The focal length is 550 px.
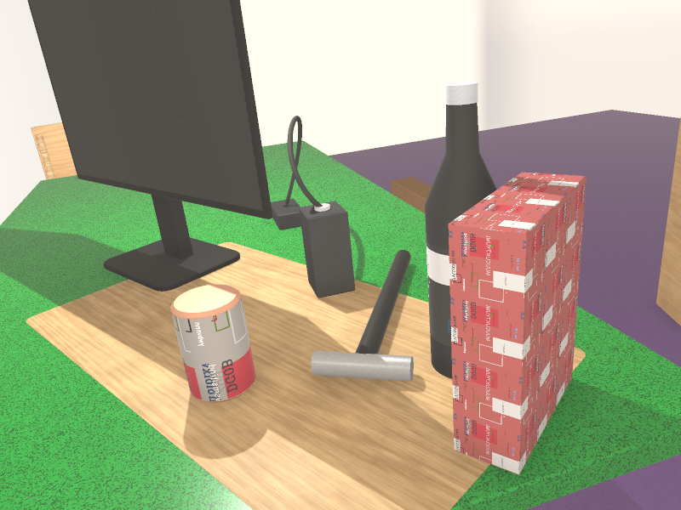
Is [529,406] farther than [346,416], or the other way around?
[346,416]

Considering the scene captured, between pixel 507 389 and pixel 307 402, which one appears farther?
pixel 307 402

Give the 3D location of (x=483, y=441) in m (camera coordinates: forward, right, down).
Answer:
(0.466, 0.121, 0.159)

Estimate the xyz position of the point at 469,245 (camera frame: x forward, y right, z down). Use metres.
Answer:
(0.406, 0.095, -0.007)

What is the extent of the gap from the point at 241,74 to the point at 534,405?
50.7 cm

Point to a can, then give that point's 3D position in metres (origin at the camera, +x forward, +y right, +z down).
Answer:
[214,342], at (0.561, -0.129, 0.090)

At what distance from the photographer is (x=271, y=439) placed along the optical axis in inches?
20.77

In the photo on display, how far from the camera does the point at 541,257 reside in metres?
0.414

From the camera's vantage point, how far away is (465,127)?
1.659ft

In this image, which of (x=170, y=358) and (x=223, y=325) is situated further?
(x=170, y=358)

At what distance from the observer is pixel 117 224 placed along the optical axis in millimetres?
1256

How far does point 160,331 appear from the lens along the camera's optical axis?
75.3 centimetres

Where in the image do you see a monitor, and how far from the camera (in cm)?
(159,117), 84.7 cm

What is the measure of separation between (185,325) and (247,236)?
546 mm

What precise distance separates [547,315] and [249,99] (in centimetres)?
44.6

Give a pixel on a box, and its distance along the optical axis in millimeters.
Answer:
(513,313), 404 millimeters

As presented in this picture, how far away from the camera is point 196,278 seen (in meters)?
0.910

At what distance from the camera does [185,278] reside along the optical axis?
0.896 metres

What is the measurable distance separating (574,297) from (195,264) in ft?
2.089

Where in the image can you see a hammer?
[372,338]

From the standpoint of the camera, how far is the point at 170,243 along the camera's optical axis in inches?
38.79
